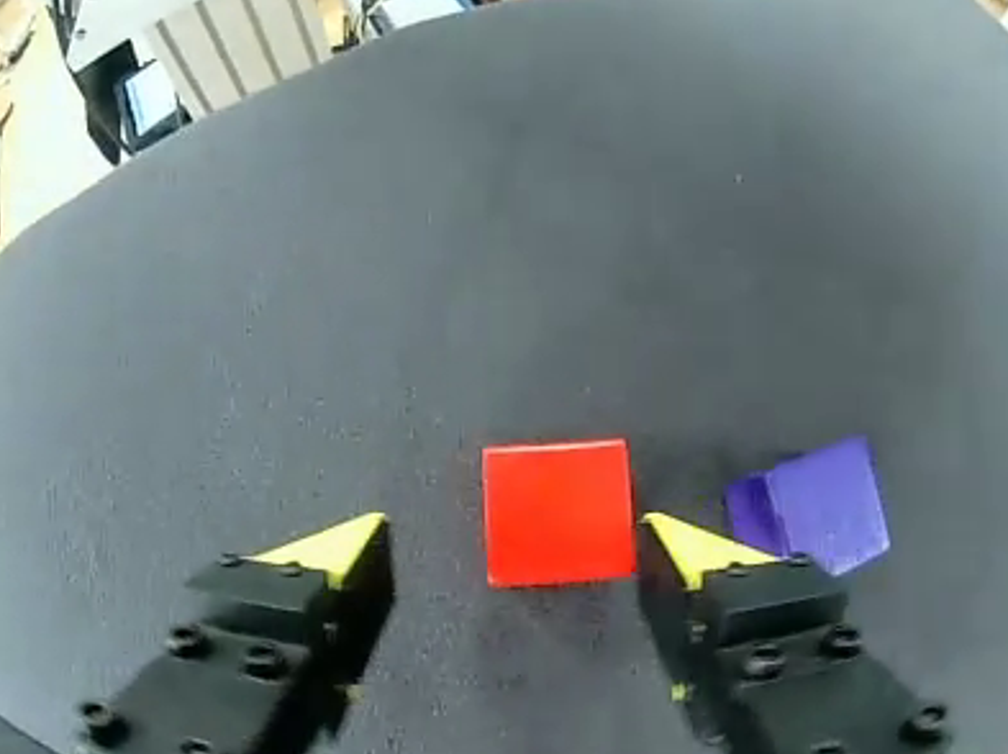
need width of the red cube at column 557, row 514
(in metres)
about 0.031 m
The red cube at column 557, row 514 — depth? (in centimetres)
about 10.6 cm
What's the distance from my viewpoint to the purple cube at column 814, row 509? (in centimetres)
about 10.6 cm
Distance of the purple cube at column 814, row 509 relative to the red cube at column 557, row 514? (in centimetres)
about 5.9 cm
